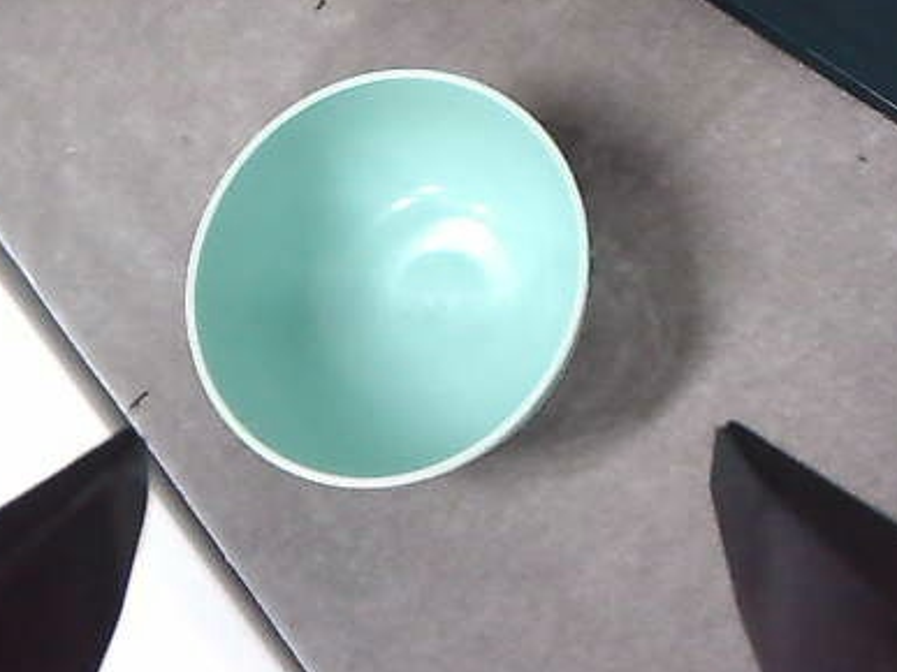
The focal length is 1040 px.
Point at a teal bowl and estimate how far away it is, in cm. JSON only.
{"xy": [392, 258], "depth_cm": 35.3}
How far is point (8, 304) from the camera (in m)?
0.403
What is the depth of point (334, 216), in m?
0.348
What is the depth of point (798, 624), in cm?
9.9
